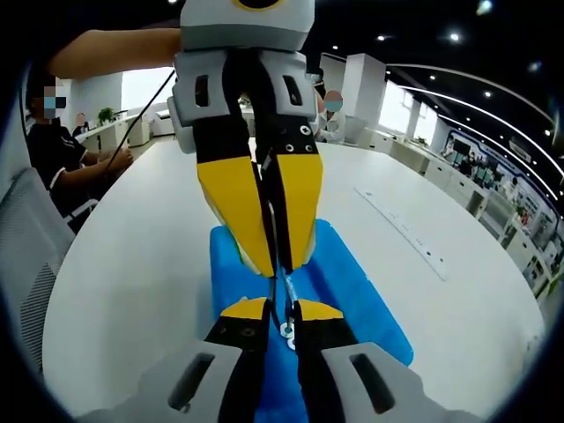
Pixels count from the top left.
**Question:** closer to camera: the point at x=359, y=218 or the point at x=341, y=137? Tell me briefly.
**Answer:** I'd say the point at x=359, y=218.

**Question:** If I'm looking through this camera, how far away is the point at x=147, y=236, in cm? Tell me briefly.
**Answer:** The point at x=147, y=236 sits about 20.2 cm away.

**Question:** I want to know how far the point at x=381, y=105 is from the camera. Report lengths in cm. Tell me briefly.
**Answer:** Approximately 365.5 cm.

